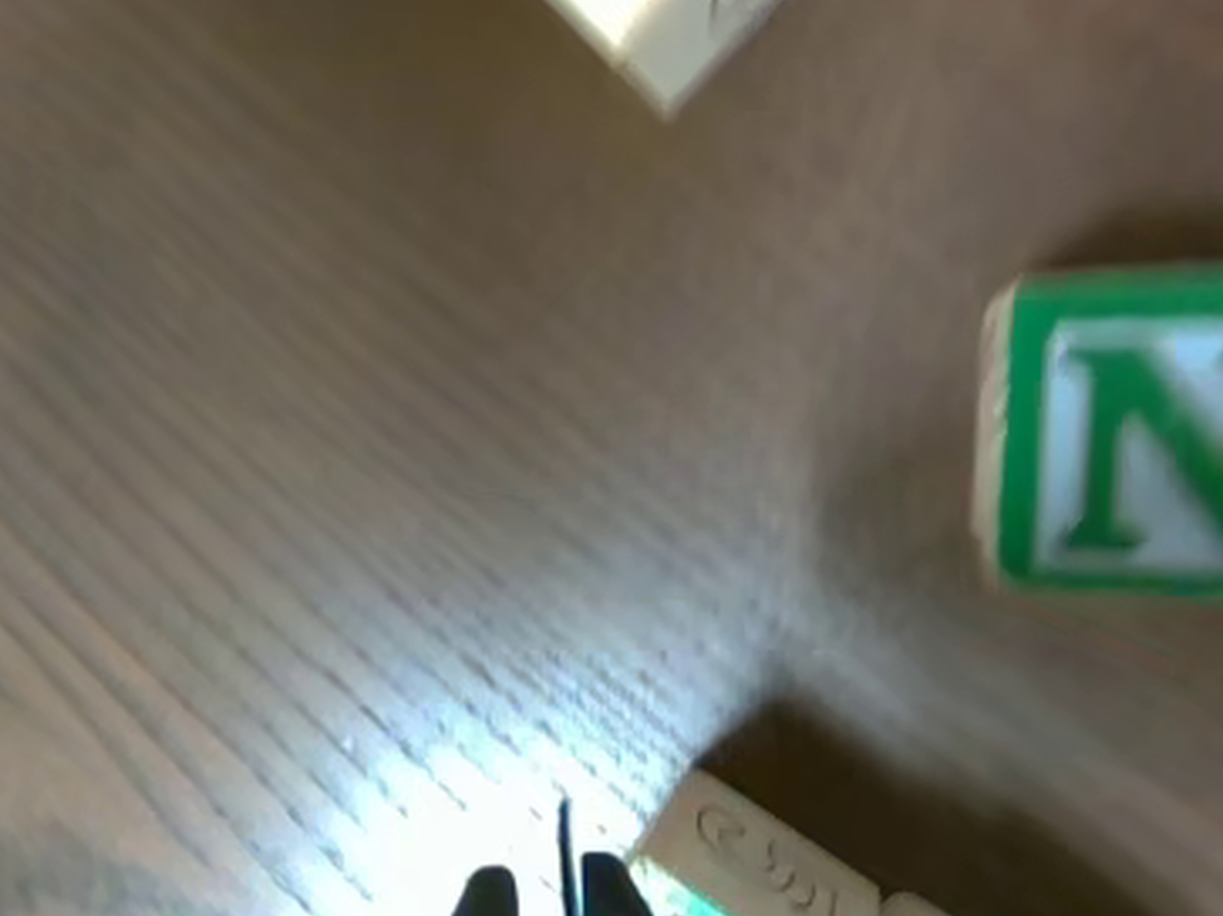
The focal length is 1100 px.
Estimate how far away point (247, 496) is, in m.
0.164
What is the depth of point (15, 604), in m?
0.182
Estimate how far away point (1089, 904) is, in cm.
13.3
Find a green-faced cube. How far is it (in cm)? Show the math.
Location: (1184, 382)
Edges: (1173, 590), (1187, 271)
Size in the image = sqrt((1187 - 1173)^2 + (590 - 271)^2) = 319 px
Real size ≈ 2.8 cm
Depth = focal length * real size / size in the image = 1100 * 2.8 / 319 = 9.7 cm
